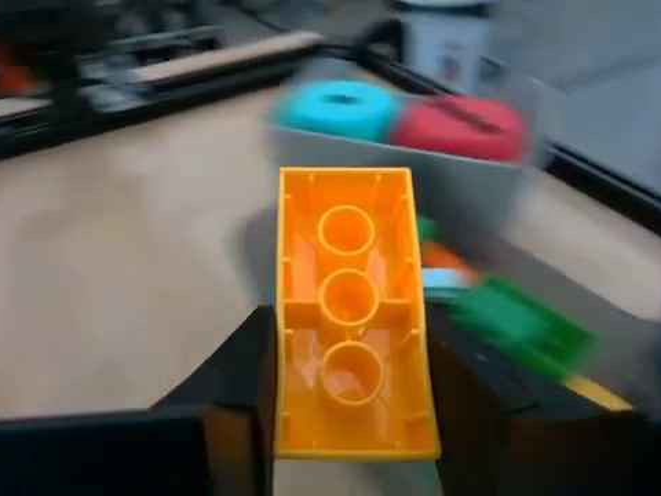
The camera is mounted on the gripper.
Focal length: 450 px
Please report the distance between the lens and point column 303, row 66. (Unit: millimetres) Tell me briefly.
In this image, the depth of point column 303, row 66 is roughly 578 millimetres.
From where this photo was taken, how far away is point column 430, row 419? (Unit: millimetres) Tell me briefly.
From where the picture was taken, point column 430, row 419 is about 89 millimetres away.
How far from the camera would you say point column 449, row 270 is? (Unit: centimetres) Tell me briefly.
The camera sees point column 449, row 270 at a depth of 23.4 centimetres.
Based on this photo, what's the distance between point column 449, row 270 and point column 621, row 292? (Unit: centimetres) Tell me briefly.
The 3D distance between point column 449, row 270 and point column 621, row 292 comes to 14.6 centimetres.
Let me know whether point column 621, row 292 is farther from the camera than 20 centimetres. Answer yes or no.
yes
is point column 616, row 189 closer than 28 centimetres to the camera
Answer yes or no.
no
